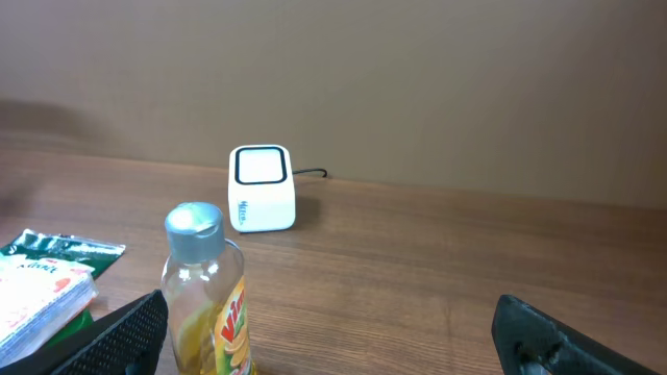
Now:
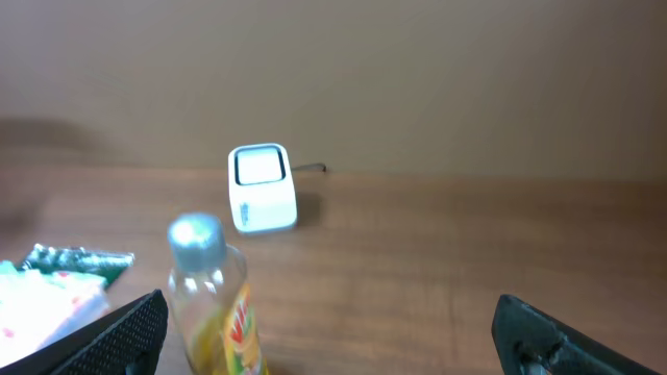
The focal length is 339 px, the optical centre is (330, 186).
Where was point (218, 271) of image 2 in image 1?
[214, 264]
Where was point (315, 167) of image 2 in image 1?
[316, 171]
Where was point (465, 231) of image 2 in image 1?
[464, 244]
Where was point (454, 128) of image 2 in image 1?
[458, 140]
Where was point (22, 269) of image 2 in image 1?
[8, 254]
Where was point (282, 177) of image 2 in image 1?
[283, 178]
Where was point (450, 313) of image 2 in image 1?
[447, 325]
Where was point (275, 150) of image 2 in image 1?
[278, 151]
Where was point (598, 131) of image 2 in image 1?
[601, 152]
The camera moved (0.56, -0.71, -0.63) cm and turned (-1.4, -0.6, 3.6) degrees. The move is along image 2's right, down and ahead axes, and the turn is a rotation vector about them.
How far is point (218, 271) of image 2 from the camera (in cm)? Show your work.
Match in image 1: (214, 264)
Lens distortion: small
With the camera's turn undone = (214, 264) rotated by (1.4, 0.6, -3.6) degrees = (223, 262)
Disparity in y = 262 - 271 = -9 px, too small to triangulate
Depth by eye ≈ 20.6 cm
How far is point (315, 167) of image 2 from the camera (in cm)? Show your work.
Match in image 1: (316, 171)
Lens distortion: small
With the camera's turn undone = (316, 171) rotated by (1.4, 0.6, -3.6) degrees = (318, 164)
Disparity in x = 318 - 315 = 3 px, too small to triangulate
Depth by eye ≈ 65.5 cm
